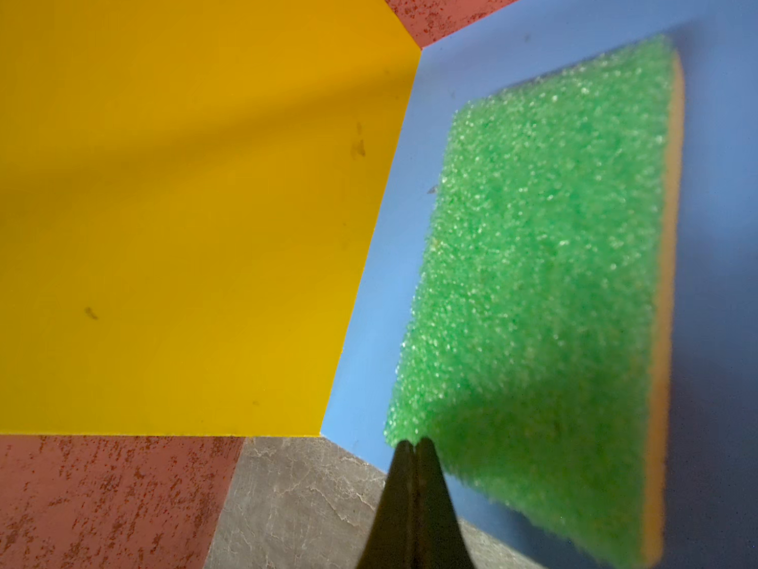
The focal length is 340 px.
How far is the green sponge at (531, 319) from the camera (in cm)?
9.3
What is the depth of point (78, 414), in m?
0.094
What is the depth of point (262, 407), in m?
0.133
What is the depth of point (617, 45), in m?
0.122
